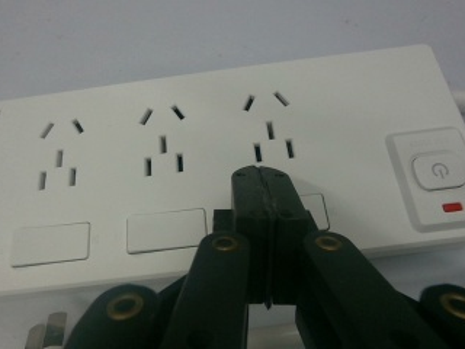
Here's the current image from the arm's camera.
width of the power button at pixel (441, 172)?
18 millimetres
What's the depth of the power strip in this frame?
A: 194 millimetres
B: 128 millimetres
B: 128 millimetres
